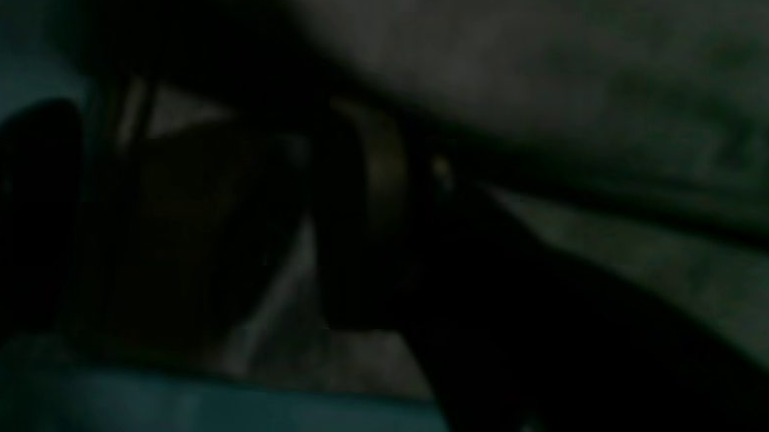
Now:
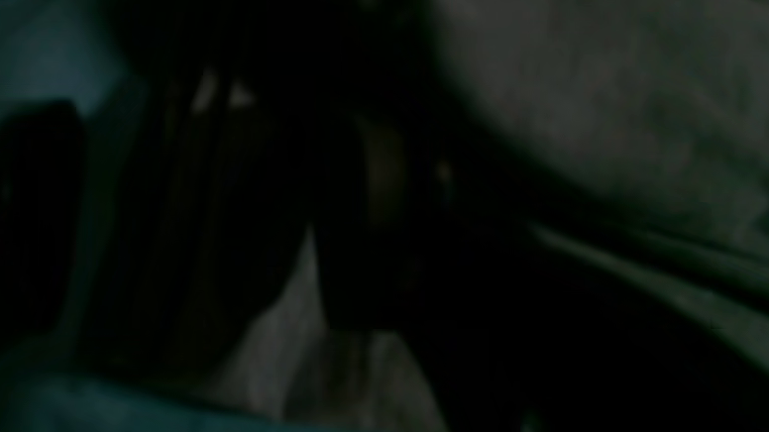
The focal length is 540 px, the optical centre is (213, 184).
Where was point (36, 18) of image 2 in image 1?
[0, 46]
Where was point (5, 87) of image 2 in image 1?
out of view
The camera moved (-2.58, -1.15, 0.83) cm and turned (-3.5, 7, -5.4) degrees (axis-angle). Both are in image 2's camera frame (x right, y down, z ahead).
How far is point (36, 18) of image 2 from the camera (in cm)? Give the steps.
In image 1: (0, 46)
Lens distortion: small
Without the rotation = (0, 46) rotated by (3.5, -7, 5.4) degrees = (-69, -23)
Parallax in x = -69 - 36 = -105 px
Pixels from centre = -69 - 213 = -282 px
Depth = (focal length × move right - pixels from centre × move ahead) / parallax = (540 × (-2.58) - (-282) × 0.83) / (-105) = (-1393.2 - (-234.06)) / (-105) = -1159.14 / (-105) = 11.0 cm
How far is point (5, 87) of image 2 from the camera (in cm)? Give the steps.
In image 1: out of view, so can't triangulate
Estimated depth ≈ 11.1 cm
